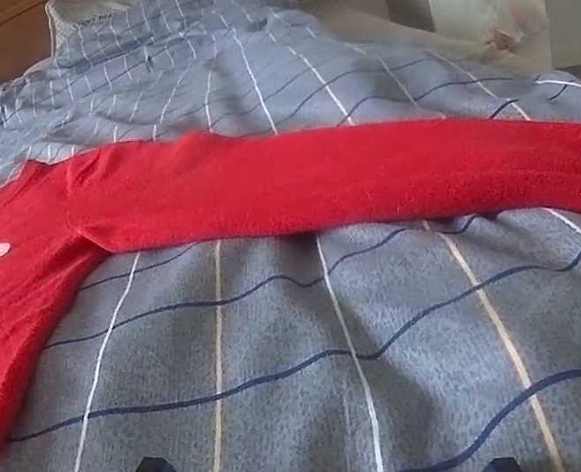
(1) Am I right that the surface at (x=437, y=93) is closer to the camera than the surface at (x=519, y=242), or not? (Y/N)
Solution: N
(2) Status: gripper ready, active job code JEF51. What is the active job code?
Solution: JEF51
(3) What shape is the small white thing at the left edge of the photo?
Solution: Rounded
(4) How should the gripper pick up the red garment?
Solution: Pinch a fold of the fabric gently and lift slowly so the knit isn't stretched or snagged.
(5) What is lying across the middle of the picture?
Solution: A red sweater sleeve
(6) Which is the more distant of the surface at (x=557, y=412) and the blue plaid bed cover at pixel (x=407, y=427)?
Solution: the blue plaid bed cover at pixel (x=407, y=427)
